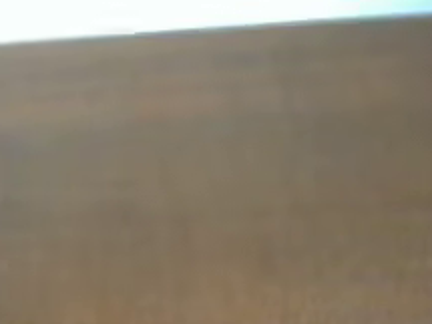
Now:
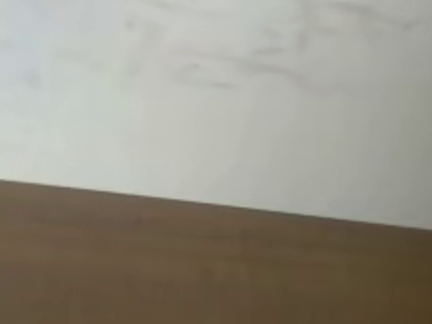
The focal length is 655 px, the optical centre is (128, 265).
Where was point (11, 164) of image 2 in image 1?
[29, 22]
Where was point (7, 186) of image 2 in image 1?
[30, 46]
